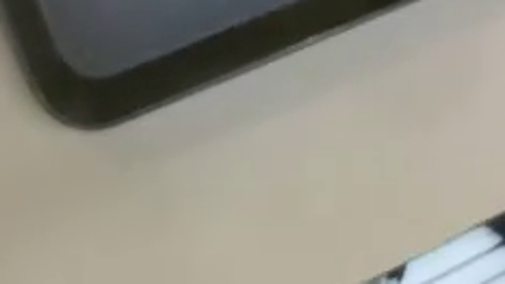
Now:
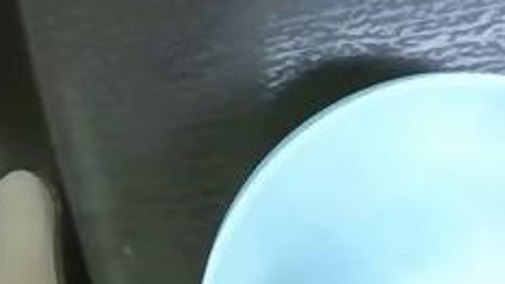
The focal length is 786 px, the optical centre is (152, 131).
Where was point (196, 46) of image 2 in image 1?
out of view
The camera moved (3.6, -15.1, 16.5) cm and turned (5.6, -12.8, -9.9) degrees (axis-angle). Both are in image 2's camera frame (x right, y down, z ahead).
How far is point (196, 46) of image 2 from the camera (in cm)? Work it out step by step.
Match in image 1: out of view, so can't triangulate
Depth ≈ 20.7 cm
